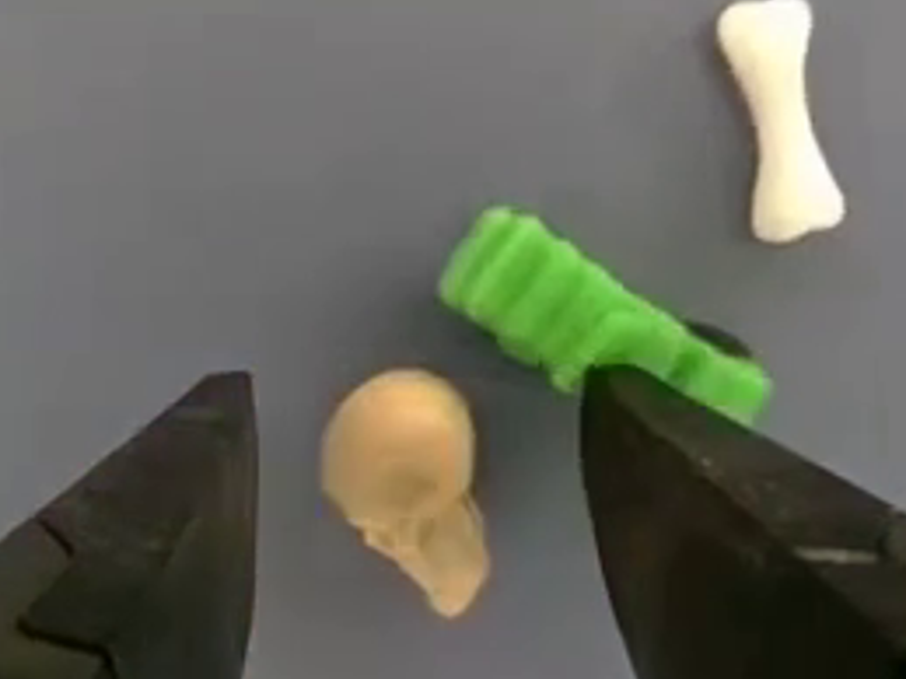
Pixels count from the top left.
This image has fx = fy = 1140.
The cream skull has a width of 0.5 inches.
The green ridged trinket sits 4.3 inches from the camera.
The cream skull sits 4.4 inches from the camera.
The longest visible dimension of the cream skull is 0.8 inches.
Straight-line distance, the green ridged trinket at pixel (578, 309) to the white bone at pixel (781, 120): 1.3 inches.
